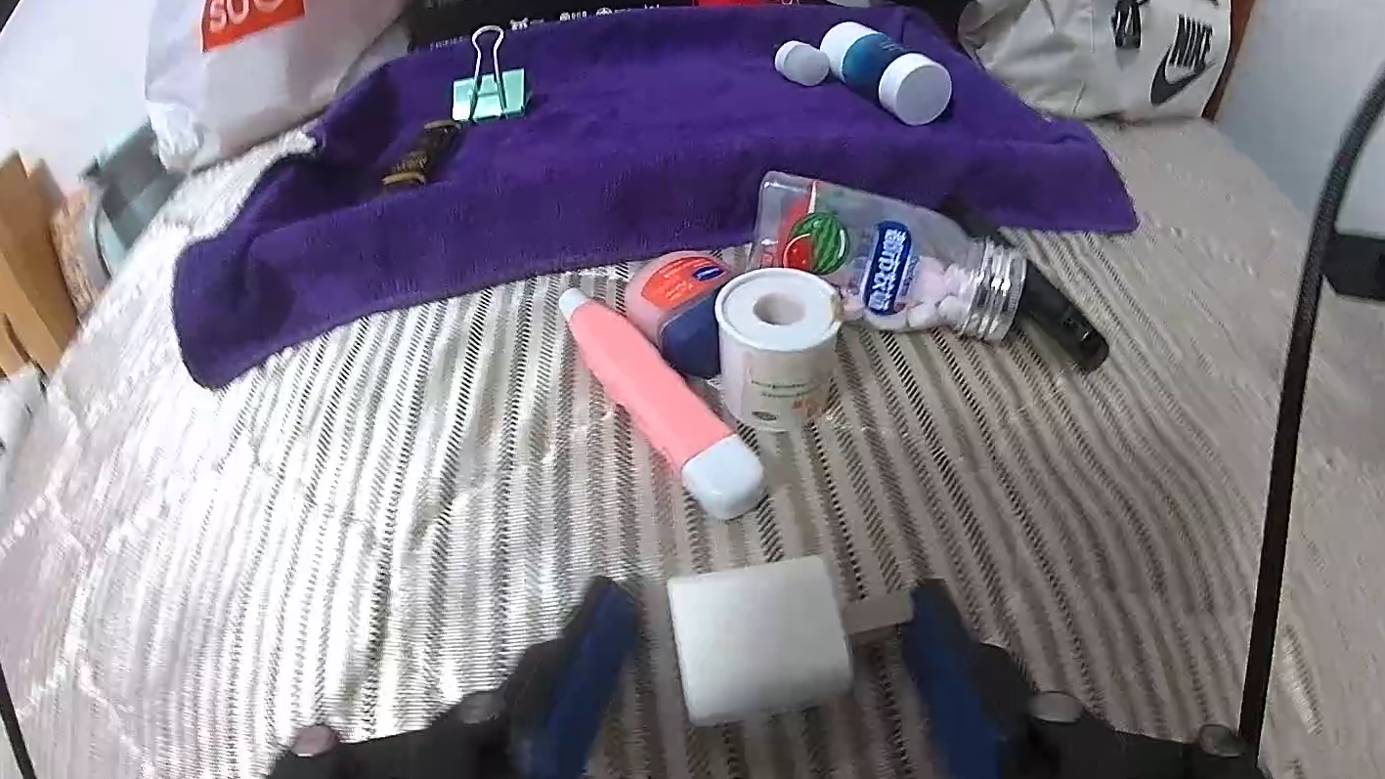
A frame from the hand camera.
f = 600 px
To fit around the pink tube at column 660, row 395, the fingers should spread 0.7 inches.
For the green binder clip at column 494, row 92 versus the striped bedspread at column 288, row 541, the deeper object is the green binder clip.
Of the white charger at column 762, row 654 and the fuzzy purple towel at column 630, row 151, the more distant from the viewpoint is the fuzzy purple towel.
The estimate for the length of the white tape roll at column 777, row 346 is 1.6 inches.
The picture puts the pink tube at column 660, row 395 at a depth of 5.7 inches.
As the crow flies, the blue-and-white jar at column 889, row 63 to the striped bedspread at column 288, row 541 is 12.3 inches.
